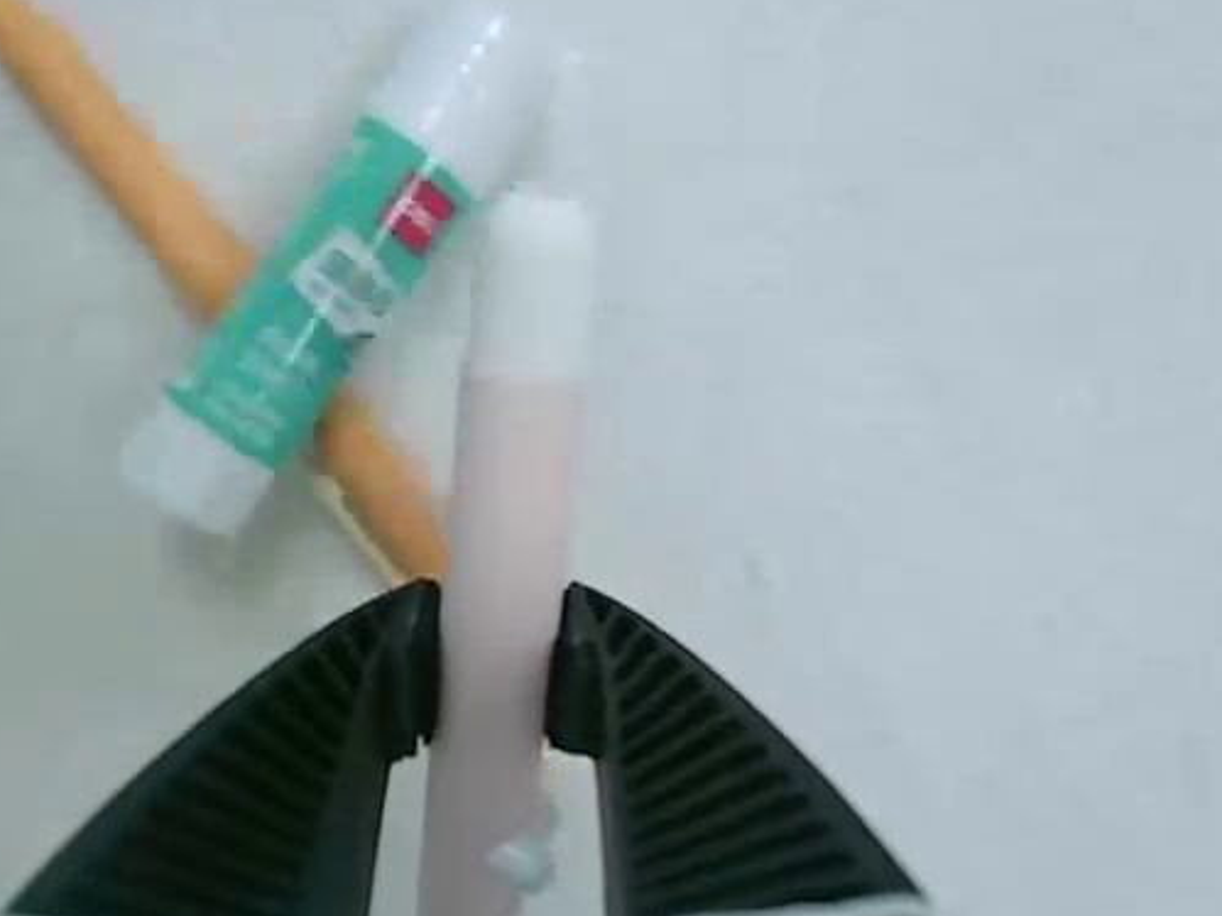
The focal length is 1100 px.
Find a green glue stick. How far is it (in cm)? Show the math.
Pixel: (446, 123)
Endpoints: (174, 514), (518, 22)
Apparent span = √((518 − 174)² + (514 − 22)²) = 600 px
Real span ≈ 9.0 cm
Depth = focal length × real span / apparent span = 1100 × 9.0 / 600 = 16.5 cm
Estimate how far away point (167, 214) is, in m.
0.17
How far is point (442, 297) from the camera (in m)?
0.17
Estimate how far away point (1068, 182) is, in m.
0.16
